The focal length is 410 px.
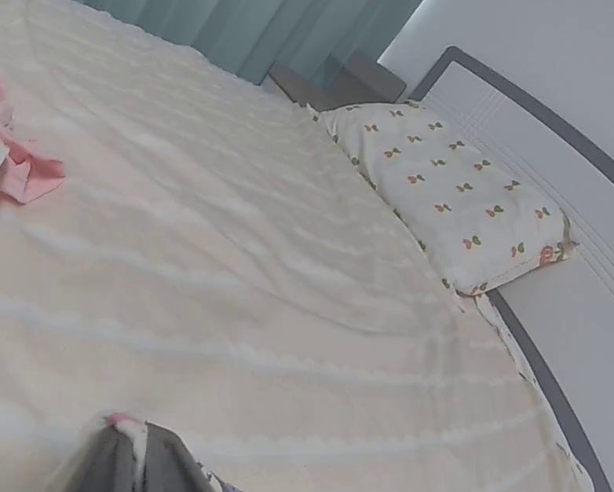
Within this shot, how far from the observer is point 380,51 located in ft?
5.317

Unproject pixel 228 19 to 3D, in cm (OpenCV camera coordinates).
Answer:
(-21.9, -77.1, 126.9)

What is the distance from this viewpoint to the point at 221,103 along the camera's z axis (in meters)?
0.794

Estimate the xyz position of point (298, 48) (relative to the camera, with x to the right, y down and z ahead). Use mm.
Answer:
(6, -757, 1527)

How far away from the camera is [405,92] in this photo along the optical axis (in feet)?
4.865

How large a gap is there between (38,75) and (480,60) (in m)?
1.330

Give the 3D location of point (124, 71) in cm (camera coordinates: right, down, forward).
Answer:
(-28.9, -29.7, 59.9)

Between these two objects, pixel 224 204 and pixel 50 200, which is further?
pixel 224 204

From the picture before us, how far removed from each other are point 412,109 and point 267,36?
59.0 centimetres

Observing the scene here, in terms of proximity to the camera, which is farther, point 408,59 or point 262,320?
point 408,59

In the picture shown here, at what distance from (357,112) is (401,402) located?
2.946ft

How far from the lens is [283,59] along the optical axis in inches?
60.22

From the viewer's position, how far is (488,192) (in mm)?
1020

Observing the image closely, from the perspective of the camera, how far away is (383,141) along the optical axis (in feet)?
3.603

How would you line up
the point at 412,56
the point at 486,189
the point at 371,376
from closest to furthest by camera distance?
1. the point at 371,376
2. the point at 486,189
3. the point at 412,56

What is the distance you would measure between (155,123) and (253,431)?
428 mm

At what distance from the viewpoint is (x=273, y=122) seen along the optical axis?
0.918 meters

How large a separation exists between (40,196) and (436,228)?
804mm

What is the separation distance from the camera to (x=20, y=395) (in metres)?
0.176

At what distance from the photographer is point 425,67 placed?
1.453 m

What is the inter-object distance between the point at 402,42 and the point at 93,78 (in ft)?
4.545

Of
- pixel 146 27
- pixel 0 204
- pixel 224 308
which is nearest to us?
pixel 0 204

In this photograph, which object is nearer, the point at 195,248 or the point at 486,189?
the point at 195,248
